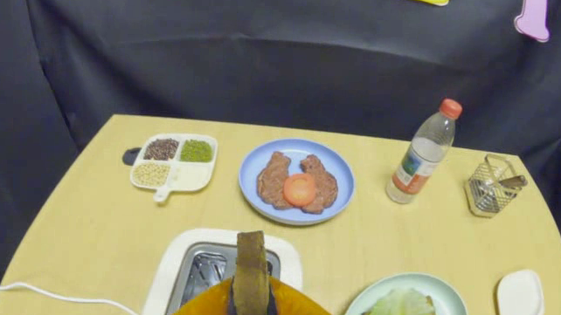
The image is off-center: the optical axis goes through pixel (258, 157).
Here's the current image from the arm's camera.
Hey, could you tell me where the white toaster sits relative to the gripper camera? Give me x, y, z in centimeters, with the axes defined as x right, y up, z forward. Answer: (-6.4, -10.3, 21.4)
